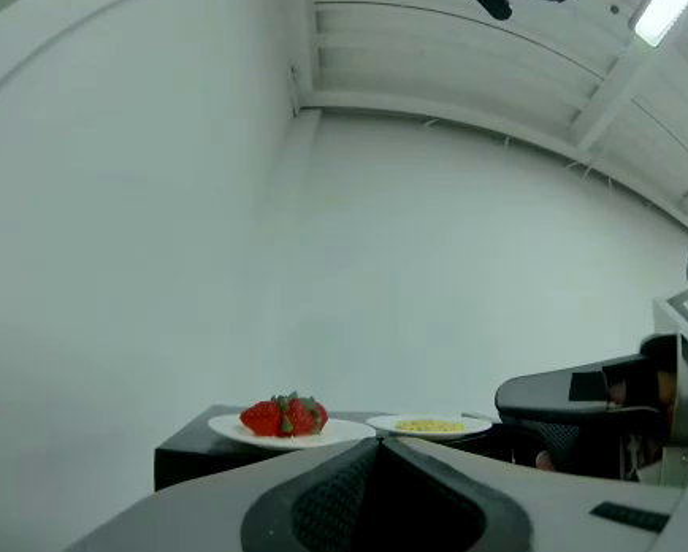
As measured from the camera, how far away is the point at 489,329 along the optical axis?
0.932 m

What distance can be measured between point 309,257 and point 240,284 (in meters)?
0.319

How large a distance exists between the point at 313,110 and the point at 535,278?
1718mm

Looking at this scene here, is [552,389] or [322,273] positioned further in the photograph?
[322,273]

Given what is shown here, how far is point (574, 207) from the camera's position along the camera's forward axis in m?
1.253

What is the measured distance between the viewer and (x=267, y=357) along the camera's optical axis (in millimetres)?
901

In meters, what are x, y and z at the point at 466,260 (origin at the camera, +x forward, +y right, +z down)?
(1.074, 0.586, -0.088)

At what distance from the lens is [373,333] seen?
941 mm

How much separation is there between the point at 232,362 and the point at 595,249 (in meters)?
2.167

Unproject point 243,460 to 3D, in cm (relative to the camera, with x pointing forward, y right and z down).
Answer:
(12.7, -7.1, 11.8)

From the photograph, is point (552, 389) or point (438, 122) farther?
point (438, 122)

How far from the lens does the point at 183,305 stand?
656 mm

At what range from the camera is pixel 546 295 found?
3.242 ft

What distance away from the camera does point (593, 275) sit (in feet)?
3.393

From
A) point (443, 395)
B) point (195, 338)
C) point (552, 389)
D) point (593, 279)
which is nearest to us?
point (552, 389)

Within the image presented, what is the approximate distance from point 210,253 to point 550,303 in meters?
1.540

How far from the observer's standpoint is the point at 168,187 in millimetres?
597

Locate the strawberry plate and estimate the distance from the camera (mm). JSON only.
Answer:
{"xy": [286, 421], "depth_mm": 179}
